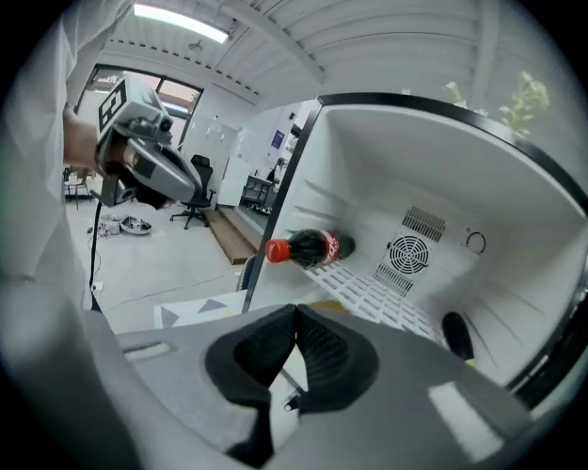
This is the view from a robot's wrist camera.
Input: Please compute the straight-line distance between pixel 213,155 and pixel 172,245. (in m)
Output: ~2.01 m
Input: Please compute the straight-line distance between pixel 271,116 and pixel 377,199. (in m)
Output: ~4.33 m
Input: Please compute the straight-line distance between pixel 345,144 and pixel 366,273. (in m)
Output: ~0.28 m
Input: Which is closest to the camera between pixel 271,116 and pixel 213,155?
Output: pixel 213,155
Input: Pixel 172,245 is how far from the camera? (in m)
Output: ~1.56 m
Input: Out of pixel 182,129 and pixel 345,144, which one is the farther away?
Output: pixel 182,129
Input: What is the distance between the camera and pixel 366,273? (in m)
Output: ~0.32 m
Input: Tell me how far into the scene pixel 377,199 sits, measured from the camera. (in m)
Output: ~0.30 m
